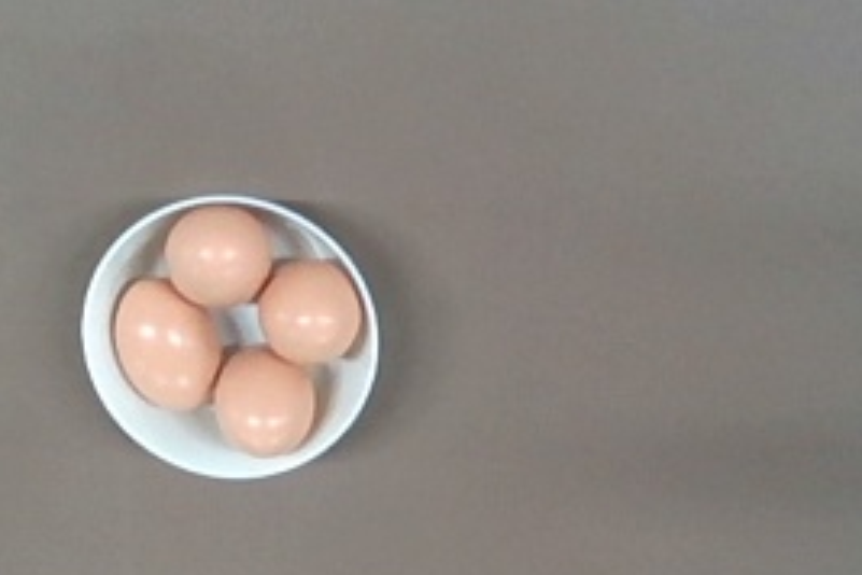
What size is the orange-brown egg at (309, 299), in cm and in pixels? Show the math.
Physical size ≈ 3.9 cm
Edges: (309, 263), (309, 363)
Apparent size = 363 - 263 = 100 px
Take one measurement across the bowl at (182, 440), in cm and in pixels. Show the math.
Physical size ≈ 12.1 cm
Edges: (82, 337), (379, 337)
Apparent size = 379 - 82 = 297 px
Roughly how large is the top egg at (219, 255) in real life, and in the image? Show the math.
Physical size ≈ 4.1 cm
Edges: (166, 255), (272, 255)
Apparent size = 272 - 166 = 106 px
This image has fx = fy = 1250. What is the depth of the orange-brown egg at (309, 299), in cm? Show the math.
Distance from the camera = focal length × physical size / apparent size = 1250 × 3.9 / 100 = 48.8 cm
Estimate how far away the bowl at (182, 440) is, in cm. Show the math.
Distance from the camera = focal length × physical size / apparent size = 1250 × 12.1 / 297 = 50.9 cm
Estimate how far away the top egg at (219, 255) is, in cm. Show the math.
Distance from the camera = focal length × physical size / apparent size = 1250 × 4.1 / 106 = 48.3 cm
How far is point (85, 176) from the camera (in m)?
0.524
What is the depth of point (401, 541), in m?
0.582
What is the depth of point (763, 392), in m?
0.548
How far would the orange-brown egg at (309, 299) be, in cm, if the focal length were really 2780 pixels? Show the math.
Distance from the camera = focal length × physical size / apparent size = 2780 × 3.9 / 100 = 108.4 cm
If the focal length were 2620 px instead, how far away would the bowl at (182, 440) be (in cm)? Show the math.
Distance from the camera = focal length × physical size / apparent size = 2620 × 12.1 / 297 = 106.7 cm
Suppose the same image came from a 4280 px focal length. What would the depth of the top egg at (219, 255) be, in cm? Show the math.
Distance from the camera = focal length × physical size / apparent size = 4280 × 4.1 / 106 = 165.5 cm
